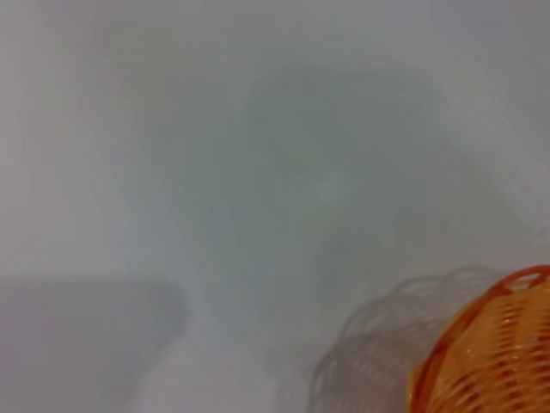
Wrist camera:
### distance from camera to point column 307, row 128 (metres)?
It's about 0.26 m away.

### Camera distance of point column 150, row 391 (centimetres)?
Maybe 20 cm.

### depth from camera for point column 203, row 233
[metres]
Roughly 0.23 m.

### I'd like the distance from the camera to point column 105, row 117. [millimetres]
Estimated at 237 mm.

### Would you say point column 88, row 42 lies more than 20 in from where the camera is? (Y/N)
N

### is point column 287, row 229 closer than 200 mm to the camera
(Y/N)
N

